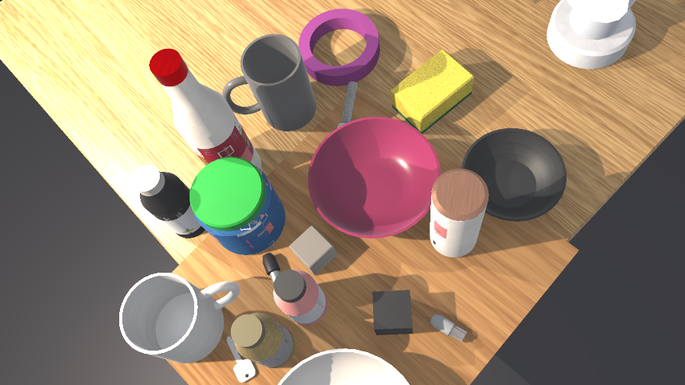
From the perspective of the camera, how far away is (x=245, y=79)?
0.680 m

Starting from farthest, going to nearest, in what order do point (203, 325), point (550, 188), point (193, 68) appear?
point (193, 68), point (550, 188), point (203, 325)

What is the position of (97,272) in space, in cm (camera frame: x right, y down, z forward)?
(-60.2, 19.6, 143.8)

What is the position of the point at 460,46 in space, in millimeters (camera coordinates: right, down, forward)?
(155, -191, 768)

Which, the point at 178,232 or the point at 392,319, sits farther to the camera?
the point at 178,232

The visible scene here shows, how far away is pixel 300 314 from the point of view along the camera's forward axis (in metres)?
0.592

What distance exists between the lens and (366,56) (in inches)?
29.58

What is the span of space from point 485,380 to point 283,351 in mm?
769

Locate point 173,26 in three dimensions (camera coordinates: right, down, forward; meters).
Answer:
(-0.242, -0.239, 0.841)

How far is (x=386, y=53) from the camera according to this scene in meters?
0.778

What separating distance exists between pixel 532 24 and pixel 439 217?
1.170ft

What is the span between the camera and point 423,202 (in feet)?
2.177

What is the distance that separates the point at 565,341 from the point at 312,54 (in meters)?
0.861

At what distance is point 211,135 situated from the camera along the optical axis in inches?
23.73

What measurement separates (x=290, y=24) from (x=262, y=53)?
136 millimetres

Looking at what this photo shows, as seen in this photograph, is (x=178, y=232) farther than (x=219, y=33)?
No

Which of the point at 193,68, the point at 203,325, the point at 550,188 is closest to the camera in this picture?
the point at 203,325

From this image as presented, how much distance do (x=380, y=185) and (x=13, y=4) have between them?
64.5 centimetres

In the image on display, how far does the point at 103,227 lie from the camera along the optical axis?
4.863 ft

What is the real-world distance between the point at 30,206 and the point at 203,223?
1130mm

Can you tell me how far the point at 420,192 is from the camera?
0.679 meters

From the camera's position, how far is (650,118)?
697 millimetres
